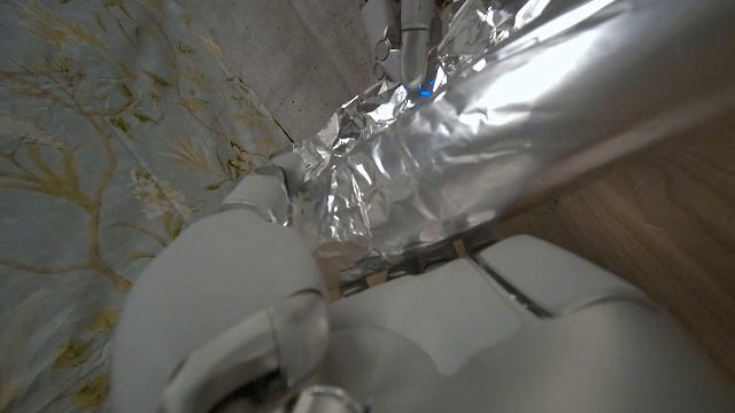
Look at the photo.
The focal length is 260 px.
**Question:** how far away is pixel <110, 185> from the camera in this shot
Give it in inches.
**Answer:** Around 14.7 in

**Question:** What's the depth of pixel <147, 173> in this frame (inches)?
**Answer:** Around 16.7 in

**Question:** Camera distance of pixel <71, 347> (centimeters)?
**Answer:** Around 28.0 cm

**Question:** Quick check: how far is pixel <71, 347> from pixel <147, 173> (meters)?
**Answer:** Around 0.247 m

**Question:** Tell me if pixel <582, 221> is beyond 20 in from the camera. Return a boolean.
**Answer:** False

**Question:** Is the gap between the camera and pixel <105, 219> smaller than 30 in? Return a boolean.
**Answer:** True

